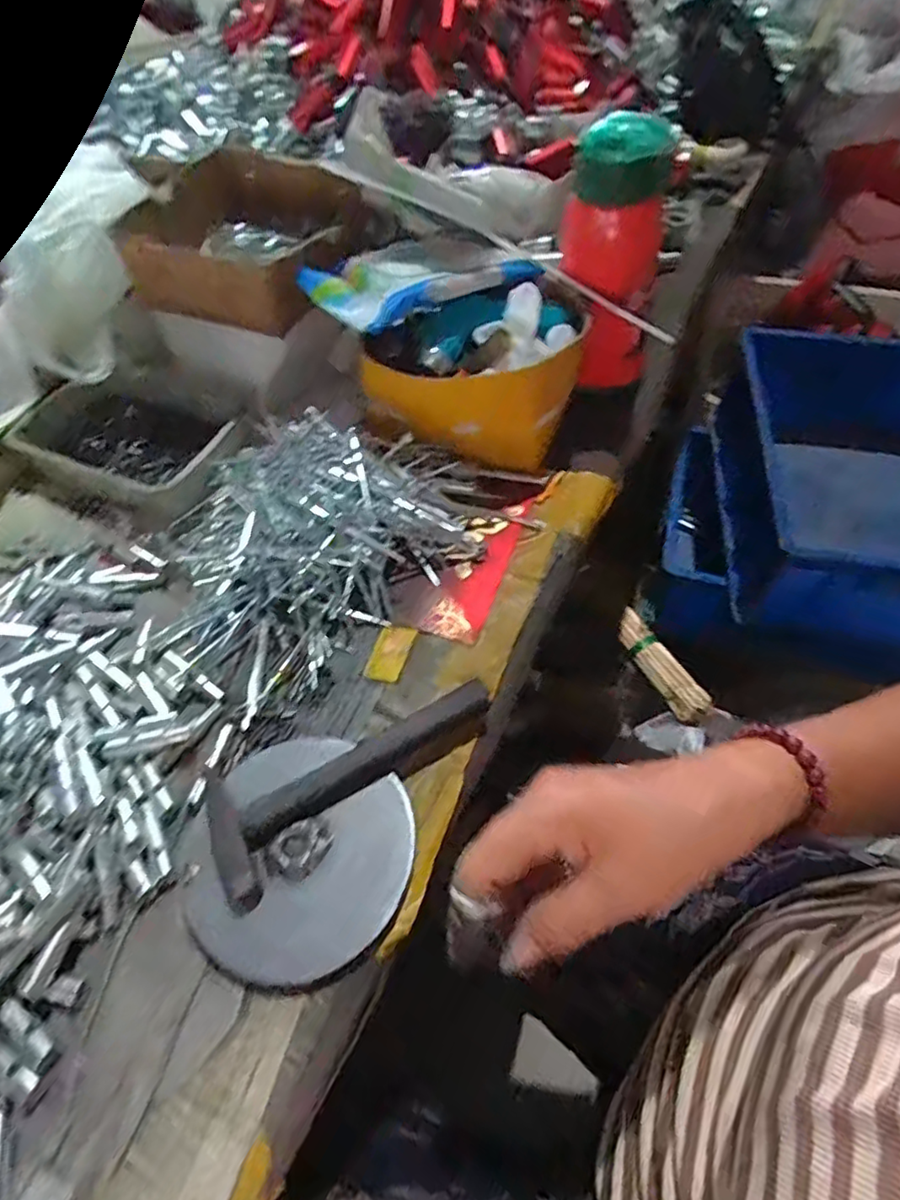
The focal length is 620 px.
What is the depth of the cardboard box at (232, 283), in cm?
55.7
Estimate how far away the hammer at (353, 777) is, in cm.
36.0
